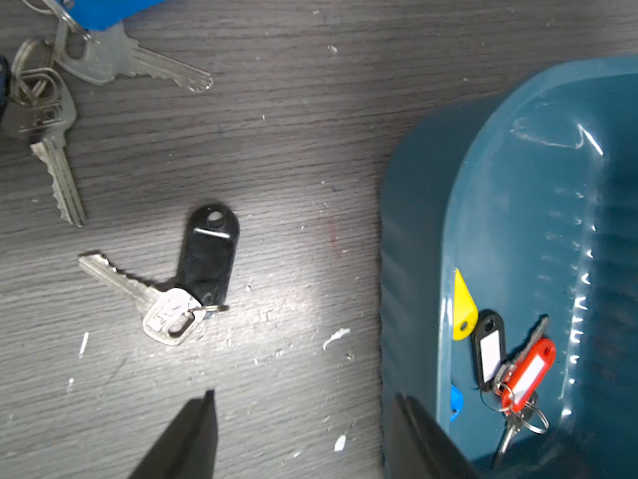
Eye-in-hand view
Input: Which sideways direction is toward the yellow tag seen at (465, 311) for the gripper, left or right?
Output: right
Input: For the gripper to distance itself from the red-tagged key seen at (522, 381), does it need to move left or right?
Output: left
